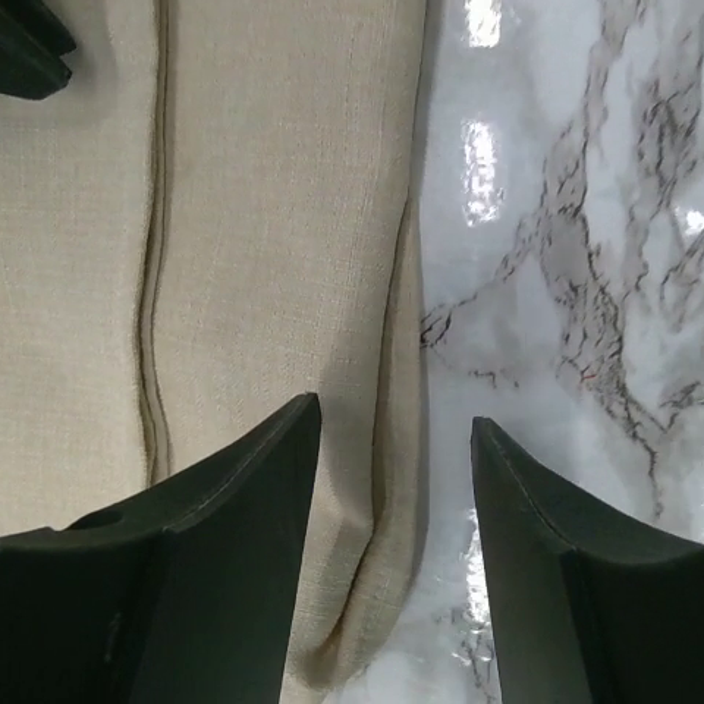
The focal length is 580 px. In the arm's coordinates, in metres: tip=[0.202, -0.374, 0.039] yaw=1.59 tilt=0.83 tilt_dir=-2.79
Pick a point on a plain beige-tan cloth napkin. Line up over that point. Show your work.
Plain beige-tan cloth napkin: pixel (233, 169)
Where the gripper would land: (415, 414)
Error right in the picture ≈ -0.054 m
Error up in the picture ≈ 0.072 m
Picture right, in the arm's axes = (cos(yaw), sin(yaw)) = (cos(1.59), sin(1.59)) = (-0.019, 1.000)
Picture up, in the arm's axes = (-sin(yaw), cos(yaw)) = (-1.000, -0.019)
Move = error right * picture right + error up * picture up = -0.054 * (-0.019, 1.000) + 0.072 * (-1.000, -0.019) = (-0.071, -0.055) m
New position = tip + move = (0.202, -0.374) + (-0.071, -0.055) = (0.131, -0.429) m
Distance to move = sqrt((-0.071)^2 + (-0.055)^2) = 0.090 m
Lined up to begin with (within 0.02 m)? 0.090 >= 0.02, so no
